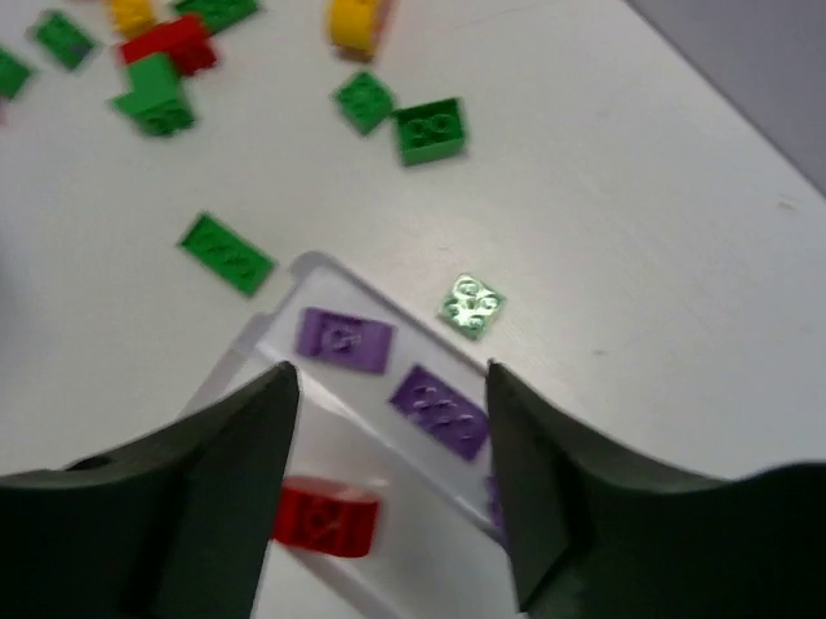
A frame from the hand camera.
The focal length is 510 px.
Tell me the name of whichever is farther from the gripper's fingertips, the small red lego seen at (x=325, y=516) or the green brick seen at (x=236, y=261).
green brick
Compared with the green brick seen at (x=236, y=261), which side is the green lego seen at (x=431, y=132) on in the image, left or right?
right
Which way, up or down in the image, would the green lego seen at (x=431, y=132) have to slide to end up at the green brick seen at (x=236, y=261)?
down
